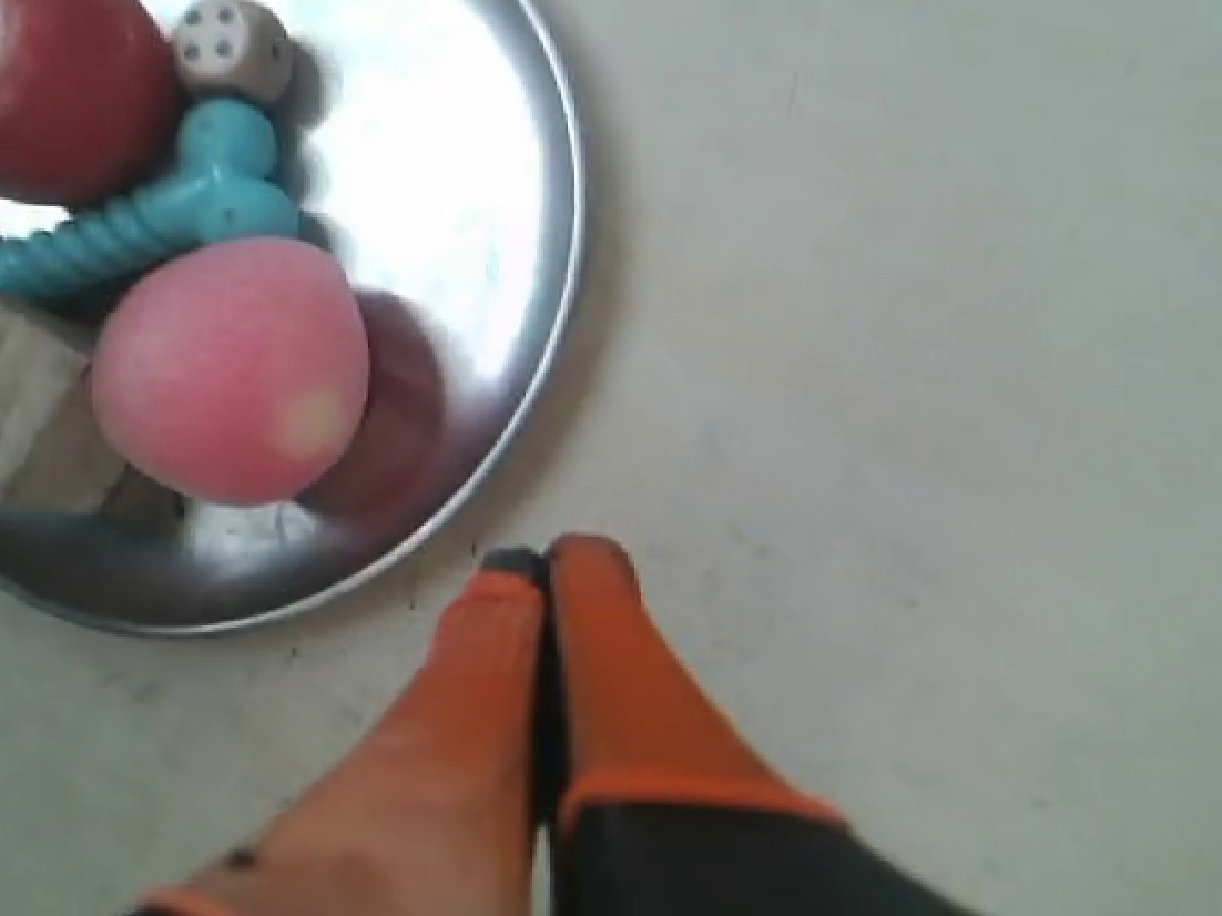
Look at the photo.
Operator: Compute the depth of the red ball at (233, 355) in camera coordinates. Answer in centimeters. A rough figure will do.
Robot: 29 cm
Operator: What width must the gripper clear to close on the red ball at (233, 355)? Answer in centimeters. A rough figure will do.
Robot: 7 cm
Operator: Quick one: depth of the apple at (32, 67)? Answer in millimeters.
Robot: 322 mm
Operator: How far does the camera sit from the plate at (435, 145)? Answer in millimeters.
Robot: 359 mm
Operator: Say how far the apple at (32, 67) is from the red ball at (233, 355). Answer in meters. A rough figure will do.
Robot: 0.11 m
